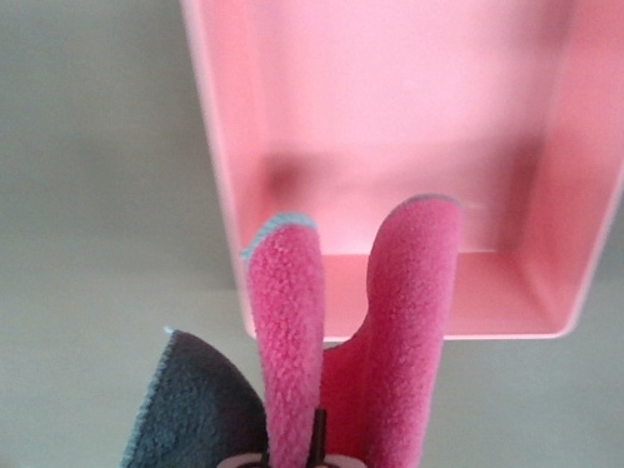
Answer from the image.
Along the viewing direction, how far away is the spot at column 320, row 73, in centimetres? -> About 35.9 cm.
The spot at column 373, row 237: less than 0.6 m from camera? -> Yep.
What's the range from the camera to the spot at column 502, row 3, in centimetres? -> The spot at column 502, row 3 sits about 32.6 cm away.
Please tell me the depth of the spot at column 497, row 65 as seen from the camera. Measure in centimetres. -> It's 34.8 cm away.
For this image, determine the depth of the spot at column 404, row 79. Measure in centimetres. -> 35.7 cm or so.
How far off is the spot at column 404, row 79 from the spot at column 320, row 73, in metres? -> Somewhere around 0.061 m.
